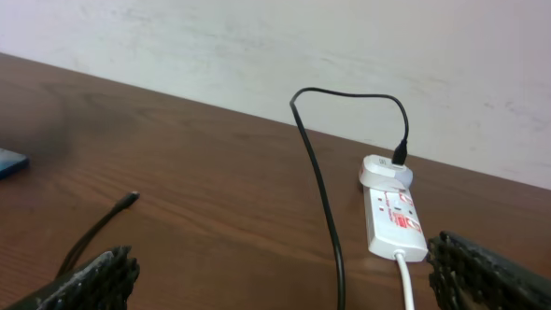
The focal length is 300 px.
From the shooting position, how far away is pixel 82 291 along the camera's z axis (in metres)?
0.068

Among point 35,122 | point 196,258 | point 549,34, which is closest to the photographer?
point 196,258

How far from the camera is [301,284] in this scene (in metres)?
0.293

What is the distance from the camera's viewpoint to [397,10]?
1.691 ft

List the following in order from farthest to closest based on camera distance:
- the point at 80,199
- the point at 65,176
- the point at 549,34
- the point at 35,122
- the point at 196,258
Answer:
the point at 549,34 → the point at 35,122 → the point at 65,176 → the point at 80,199 → the point at 196,258

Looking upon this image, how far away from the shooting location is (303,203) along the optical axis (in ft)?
1.330

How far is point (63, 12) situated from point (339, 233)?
2.234 feet

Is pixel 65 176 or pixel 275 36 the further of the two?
pixel 275 36

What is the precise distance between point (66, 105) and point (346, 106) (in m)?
0.510

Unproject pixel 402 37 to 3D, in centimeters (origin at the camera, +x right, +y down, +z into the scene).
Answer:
(22.1, -20.5, 53.1)

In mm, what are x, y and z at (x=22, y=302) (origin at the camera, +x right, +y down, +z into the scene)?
(-52, 31, 61)

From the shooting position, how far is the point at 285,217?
376 millimetres

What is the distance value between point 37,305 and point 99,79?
70.4 centimetres

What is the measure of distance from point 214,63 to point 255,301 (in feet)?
1.520

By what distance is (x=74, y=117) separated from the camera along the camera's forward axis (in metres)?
0.492

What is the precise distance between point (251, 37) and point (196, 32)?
0.109 metres

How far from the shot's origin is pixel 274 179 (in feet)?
1.452

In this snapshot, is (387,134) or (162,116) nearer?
(162,116)

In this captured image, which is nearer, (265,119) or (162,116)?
(162,116)

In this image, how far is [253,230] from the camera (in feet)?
1.132

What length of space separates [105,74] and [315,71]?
0.449m

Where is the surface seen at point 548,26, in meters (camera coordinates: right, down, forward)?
(0.437, -0.205, 0.487)

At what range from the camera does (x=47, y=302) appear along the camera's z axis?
61mm
